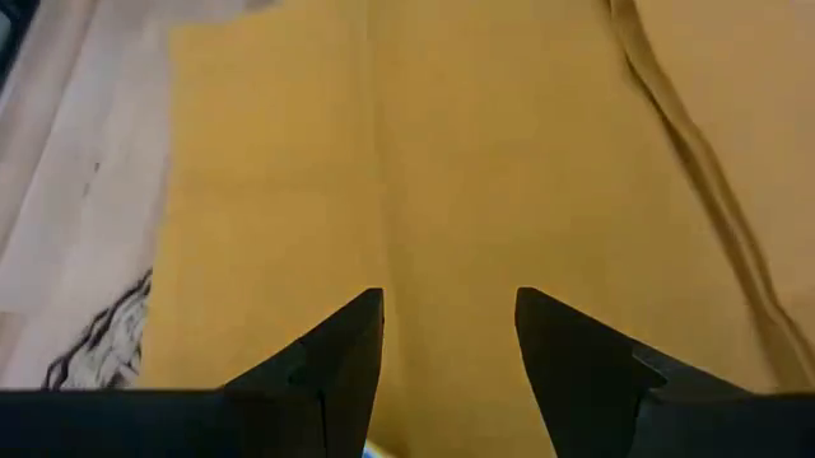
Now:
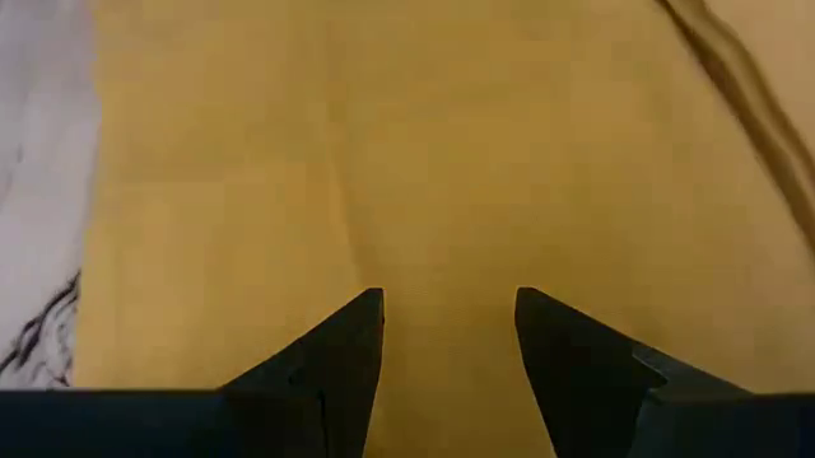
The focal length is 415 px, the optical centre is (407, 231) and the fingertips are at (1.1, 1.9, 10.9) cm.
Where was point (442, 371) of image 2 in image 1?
[461, 372]
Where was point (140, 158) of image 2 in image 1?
[208, 177]
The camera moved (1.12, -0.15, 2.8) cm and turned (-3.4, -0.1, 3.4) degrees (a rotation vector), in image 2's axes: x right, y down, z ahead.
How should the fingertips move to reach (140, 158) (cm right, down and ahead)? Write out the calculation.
In image 1: (208, 177)
Lens distortion: small
Without the rotation = (208, 177) rotated by (3.4, 0.1, -3.4) degrees = (204, 164)
Disparity in x = 204 - 140 = 64 px
Pixels from centre = 204 - 407 = -203 px
Depth = (focal length × move right - pixels from centre × move ahead) / disparity = (415 × 1.12 - (-203) × 2.8) / 64 = (464.8 - (-568.4)) / 64 = 1033.2 / 64 = 16.1 cm
Right of the camera ≈ -10.5 cm
Down from the camera ≈ -2.9 cm
From the fingertips = (right, down, depth) - fingertips = (-10.5, -2.9, 16.1) - (1.1, 1.9, 10.9) = (-11.6, -4.8, 5.2) cm
Between the fingers? no
